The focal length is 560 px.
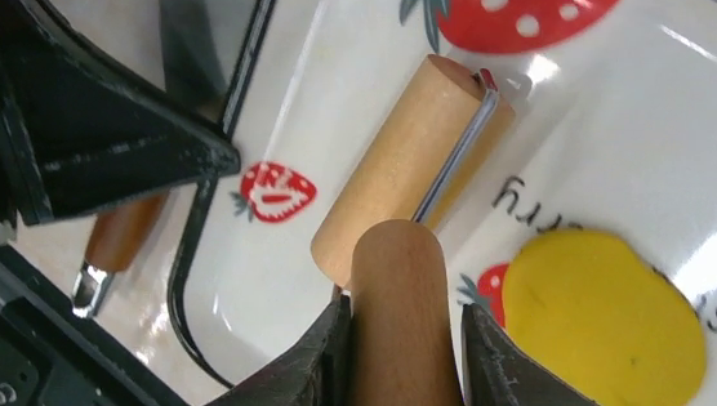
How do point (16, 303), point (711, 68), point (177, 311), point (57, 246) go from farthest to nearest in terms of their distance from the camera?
point (16, 303) → point (57, 246) → point (177, 311) → point (711, 68)

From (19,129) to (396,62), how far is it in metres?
0.140

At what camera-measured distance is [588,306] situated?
8.82 inches

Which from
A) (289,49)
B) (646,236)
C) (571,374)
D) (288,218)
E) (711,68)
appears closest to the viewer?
(711,68)

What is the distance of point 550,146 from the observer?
0.219 m

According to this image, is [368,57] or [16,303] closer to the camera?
[368,57]

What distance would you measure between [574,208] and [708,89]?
65 millimetres

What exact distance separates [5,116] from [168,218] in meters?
0.111

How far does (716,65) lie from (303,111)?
16.9cm

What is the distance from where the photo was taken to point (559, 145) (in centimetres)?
21.7

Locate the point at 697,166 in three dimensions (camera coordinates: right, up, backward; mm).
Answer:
(128, 14, -198)

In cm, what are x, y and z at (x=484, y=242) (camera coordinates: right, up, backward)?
(5.5, -1.8, -23.9)

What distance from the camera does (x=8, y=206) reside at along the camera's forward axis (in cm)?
21.8

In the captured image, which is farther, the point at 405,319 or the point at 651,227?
the point at 651,227

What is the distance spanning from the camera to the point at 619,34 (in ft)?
0.654

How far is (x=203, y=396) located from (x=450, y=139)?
0.753 feet

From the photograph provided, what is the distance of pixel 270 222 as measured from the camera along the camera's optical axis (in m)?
0.282

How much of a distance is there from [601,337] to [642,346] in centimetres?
1.7

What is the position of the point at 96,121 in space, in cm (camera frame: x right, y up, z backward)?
(-10.1, 3.1, -23.2)

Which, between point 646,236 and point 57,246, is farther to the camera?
point 57,246

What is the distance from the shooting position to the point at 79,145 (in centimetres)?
23.3

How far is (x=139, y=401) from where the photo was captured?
0.363m

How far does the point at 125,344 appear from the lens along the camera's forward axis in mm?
349
